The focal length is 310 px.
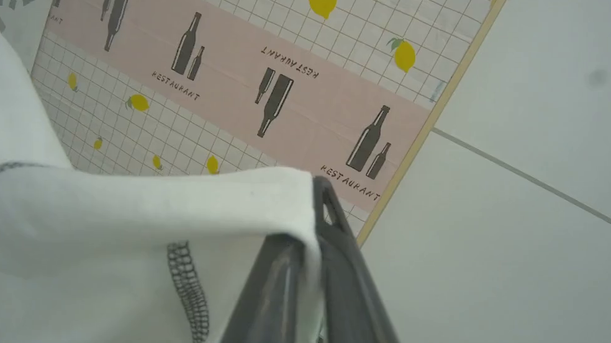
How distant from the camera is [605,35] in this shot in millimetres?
722

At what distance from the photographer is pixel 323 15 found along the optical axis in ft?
2.50

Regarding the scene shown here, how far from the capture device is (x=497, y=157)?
2.808 feet

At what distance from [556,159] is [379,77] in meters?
0.54

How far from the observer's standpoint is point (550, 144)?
81.5cm

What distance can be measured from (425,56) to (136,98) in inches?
33.24

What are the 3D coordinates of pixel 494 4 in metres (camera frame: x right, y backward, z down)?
(0.445, -0.691, -0.393)

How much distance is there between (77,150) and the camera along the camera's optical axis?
39.86 inches

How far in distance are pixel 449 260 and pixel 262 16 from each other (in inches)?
35.63

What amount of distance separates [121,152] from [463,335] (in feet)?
4.09

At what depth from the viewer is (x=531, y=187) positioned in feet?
2.84

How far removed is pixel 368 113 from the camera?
0.78 m

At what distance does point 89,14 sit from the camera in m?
0.91

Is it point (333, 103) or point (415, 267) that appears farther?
point (415, 267)

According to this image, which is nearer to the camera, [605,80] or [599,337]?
[605,80]

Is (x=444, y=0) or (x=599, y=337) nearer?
(x=444, y=0)

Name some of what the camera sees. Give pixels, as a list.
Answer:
- garment (89, 224)

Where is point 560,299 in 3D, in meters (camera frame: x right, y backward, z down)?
(0.752, -0.906, 0.378)
